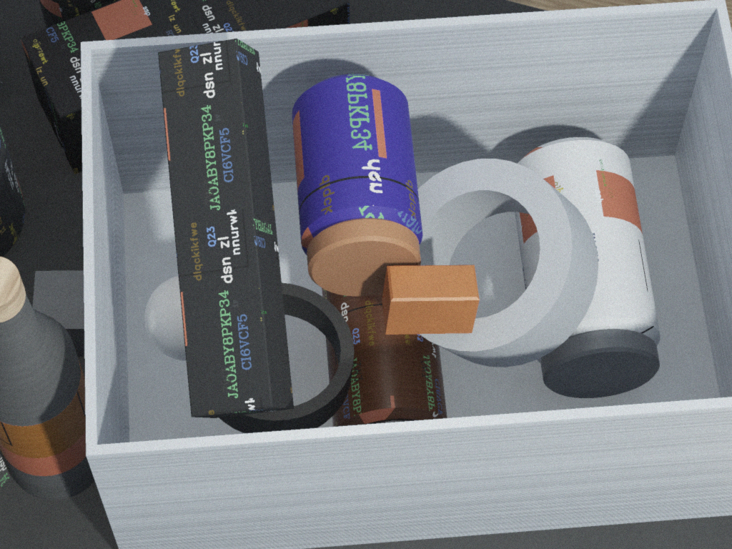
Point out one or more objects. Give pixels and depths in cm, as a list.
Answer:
- box [225, 230]: 99.1 cm

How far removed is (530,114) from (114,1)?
0.283 meters

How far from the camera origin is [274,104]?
3.740 ft

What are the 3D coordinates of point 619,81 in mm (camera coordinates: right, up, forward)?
(158, 120, 1149)

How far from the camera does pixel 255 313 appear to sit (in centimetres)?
98.2

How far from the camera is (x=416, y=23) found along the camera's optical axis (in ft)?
3.547

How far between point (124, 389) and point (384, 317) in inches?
7.36

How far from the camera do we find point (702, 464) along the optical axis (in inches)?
40.89

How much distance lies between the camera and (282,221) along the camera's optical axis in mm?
1211

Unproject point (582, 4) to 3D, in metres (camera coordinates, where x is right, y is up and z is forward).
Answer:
(0.248, 0.310, 2.115)

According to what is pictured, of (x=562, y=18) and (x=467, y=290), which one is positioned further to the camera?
(x=562, y=18)

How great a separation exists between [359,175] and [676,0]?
1180mm

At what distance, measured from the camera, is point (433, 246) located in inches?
42.96

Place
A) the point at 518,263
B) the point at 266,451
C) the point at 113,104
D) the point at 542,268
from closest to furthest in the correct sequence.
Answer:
1. the point at 266,451
2. the point at 542,268
3. the point at 113,104
4. the point at 518,263

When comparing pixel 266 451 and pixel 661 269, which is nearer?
pixel 266 451

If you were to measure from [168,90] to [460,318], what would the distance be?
20.5cm

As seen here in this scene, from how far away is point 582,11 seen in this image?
1.086m

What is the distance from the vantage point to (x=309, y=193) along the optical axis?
3.401 feet
